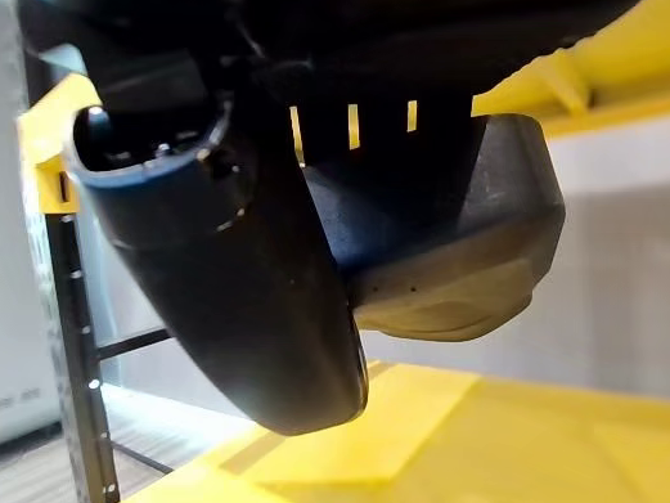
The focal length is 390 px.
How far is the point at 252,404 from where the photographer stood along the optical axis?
0.080 metres

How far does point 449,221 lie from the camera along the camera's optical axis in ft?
0.242

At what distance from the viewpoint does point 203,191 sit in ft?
0.171

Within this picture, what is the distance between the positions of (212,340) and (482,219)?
54 millimetres

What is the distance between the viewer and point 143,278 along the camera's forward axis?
0.061 meters

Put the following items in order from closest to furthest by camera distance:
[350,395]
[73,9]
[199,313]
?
[73,9], [199,313], [350,395]

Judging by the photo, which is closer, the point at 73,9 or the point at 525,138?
the point at 73,9

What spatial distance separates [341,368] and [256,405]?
19 millimetres

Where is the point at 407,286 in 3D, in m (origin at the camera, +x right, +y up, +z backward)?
(0.014, -0.006, -0.074)

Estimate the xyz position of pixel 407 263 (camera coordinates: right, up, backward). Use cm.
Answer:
(1.4, -0.2, -7.3)

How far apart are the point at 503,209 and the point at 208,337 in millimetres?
59

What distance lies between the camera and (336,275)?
0.073 meters

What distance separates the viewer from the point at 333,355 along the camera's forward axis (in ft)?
0.252

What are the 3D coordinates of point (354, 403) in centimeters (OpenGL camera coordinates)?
(0.4, -3.4, -8.8)

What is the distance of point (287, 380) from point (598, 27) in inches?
2.97

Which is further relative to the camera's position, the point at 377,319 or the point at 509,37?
the point at 377,319

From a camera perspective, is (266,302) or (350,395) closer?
(266,302)

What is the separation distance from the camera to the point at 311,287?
68 mm

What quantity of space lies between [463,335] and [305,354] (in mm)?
53

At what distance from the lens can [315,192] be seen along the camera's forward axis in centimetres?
8.8

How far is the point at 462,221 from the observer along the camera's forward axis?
7.3cm

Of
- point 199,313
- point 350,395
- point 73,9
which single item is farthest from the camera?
point 350,395

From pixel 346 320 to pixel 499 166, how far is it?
4.4 centimetres
